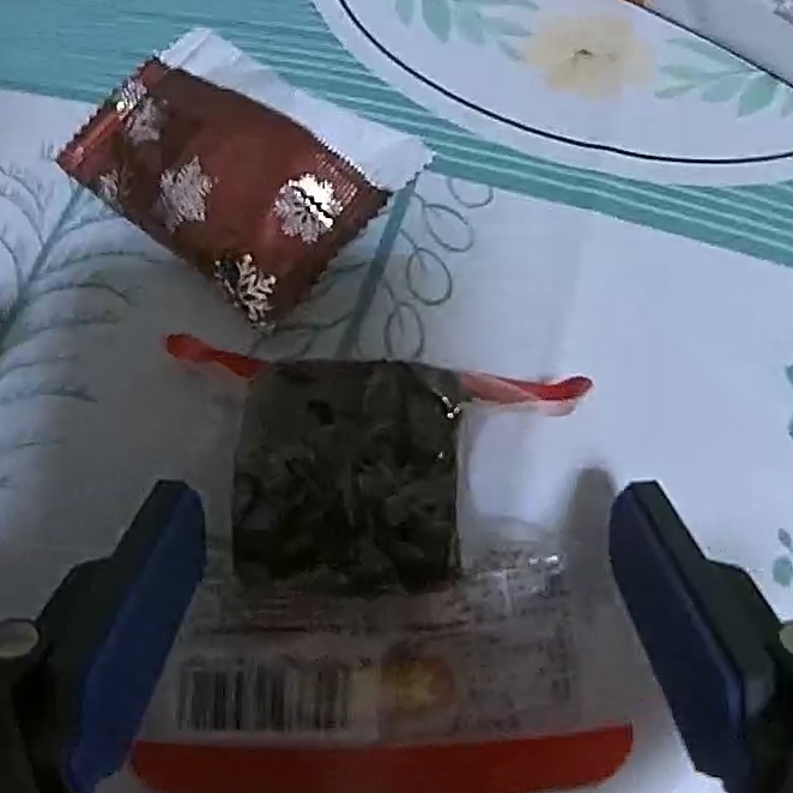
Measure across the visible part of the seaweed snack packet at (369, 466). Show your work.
True span ≈ 4.1 cm
Edges: (356, 596), (380, 360)
Apparent span = √((380 − 356)² + (596 − 360)²) = 237 px
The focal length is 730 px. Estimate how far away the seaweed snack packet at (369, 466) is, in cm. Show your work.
Distance from the camera = focal length × true span / apparent span = 730 × 4.1 / 237 = 12.6 cm
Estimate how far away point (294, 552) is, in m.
0.117
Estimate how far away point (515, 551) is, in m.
0.121
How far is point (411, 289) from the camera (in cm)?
14.6
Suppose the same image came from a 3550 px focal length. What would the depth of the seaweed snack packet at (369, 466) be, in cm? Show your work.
Distance from the camera = focal length × true span / apparent span = 3550 × 4.1 / 237 = 61.4 cm
